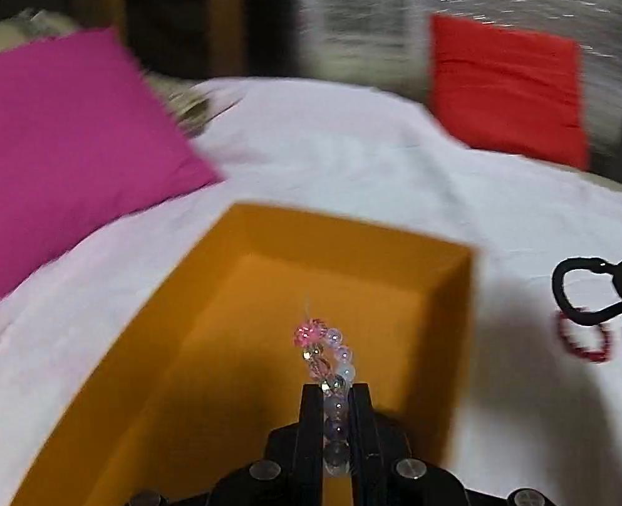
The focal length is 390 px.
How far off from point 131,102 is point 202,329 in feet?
1.240

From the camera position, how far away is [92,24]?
0.816 meters

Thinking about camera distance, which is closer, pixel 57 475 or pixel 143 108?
pixel 57 475

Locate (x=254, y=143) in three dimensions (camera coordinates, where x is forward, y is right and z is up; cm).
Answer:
(61.5, -9.3, 18.1)

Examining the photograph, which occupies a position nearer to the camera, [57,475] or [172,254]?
[57,475]

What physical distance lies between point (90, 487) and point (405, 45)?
110.5 centimetres

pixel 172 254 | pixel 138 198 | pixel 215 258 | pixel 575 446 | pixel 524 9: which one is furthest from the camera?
pixel 524 9

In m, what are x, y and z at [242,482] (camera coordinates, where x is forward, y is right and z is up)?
(0.070, -0.015, -0.047)

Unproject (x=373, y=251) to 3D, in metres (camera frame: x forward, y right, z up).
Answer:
(0.299, 0.048, 0.002)

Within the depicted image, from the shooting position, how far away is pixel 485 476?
191mm

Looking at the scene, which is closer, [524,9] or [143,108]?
[143,108]

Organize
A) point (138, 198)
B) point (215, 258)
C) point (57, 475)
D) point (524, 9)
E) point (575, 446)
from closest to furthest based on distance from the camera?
point (57, 475), point (575, 446), point (215, 258), point (138, 198), point (524, 9)

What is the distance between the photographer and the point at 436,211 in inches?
17.56

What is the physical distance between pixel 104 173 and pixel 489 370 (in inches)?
18.39

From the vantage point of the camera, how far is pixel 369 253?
11.89 inches

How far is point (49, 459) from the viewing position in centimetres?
16.0

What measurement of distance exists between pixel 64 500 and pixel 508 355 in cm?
33.5

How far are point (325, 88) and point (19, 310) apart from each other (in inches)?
24.69

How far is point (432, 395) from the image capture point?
21.9 cm

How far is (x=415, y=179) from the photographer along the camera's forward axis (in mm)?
523

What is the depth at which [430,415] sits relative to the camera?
0.677 feet

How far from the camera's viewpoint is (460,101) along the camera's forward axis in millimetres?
779

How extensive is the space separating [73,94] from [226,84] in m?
0.347
